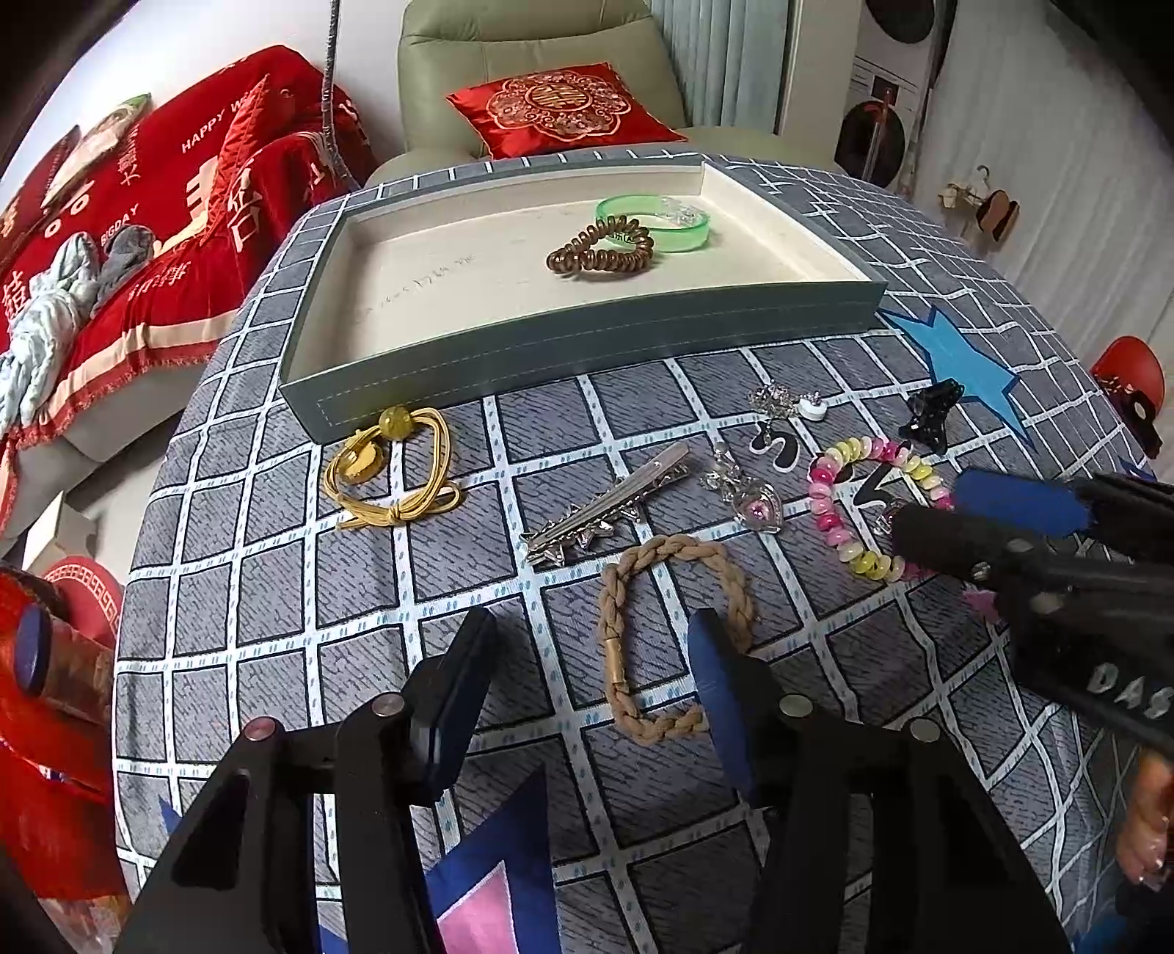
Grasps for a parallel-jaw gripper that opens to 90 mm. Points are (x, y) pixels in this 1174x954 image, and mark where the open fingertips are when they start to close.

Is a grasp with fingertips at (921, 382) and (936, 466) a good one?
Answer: Yes

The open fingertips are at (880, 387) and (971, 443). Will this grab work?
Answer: Yes

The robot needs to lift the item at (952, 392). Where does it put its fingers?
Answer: [[894, 386], [963, 448]]

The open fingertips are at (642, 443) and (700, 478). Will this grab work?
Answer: Yes

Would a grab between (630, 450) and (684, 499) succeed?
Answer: Yes

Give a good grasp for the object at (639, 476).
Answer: [[621, 423], [710, 523]]

